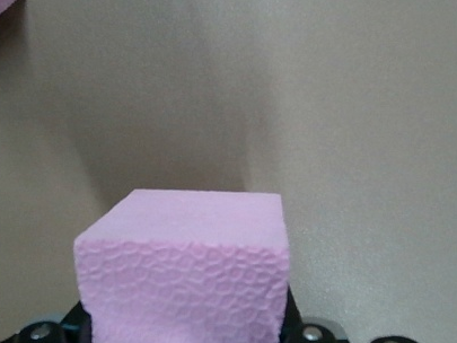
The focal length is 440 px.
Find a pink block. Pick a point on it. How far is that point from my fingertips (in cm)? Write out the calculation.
Where the fingertips would meet: pixel (193, 307), depth: about 16.4 cm
Pink block: pixel (184, 267), depth: about 11.5 cm
Forward = object depth - fingertip depth = 11.5 - 16.4 = -4.9 cm
Right of the fingertips: about 0.1 cm
Down from the fingertips: about -2.9 cm
Distance = sqrt(forward^2 + right^2 + down^2) = sqrt((-4.9)^2 + 0.1^2 + (-2.9)^2) = 5.7 cm
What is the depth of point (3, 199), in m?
0.216
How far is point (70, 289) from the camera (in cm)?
22.0
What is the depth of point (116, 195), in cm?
21.4
